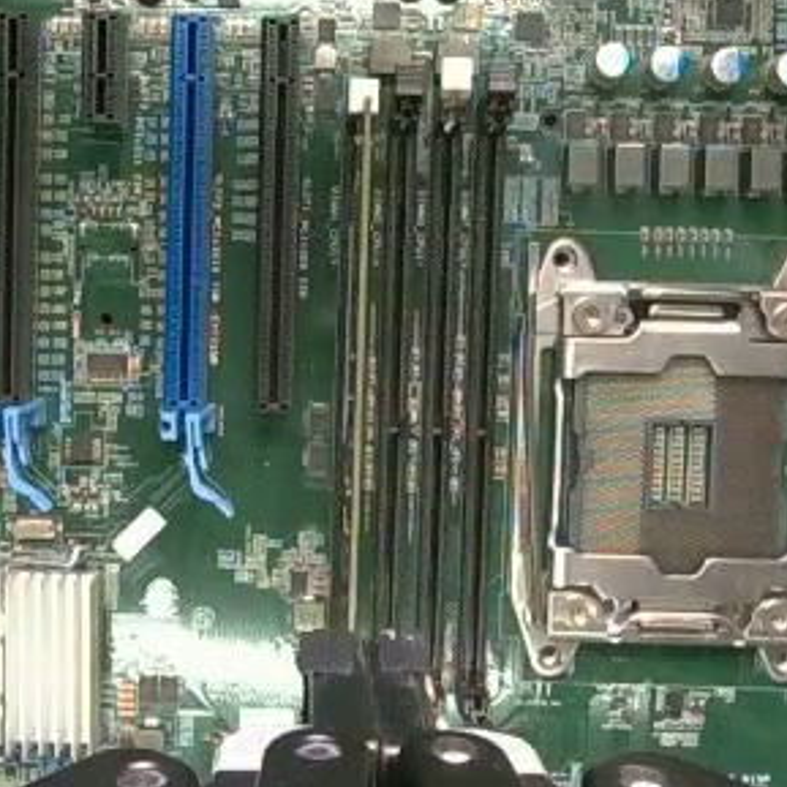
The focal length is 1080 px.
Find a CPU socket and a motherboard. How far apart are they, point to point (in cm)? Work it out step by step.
CPU socket: pixel (676, 469), depth ≈ 25.0 cm
Motherboard: pixel (390, 224), depth ≈ 25.0 cm
Difference in the image plane ≈ 8.8 cm
Depth difference = 25.0 − 25.0 = 0.0 cm
Total distance = √(difference in the image plane² + depth difference²) = √(8.8² + 0.0²) = 8.8 cm
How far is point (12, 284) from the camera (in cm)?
24.9
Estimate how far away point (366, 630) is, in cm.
25.3
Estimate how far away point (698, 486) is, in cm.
25.0
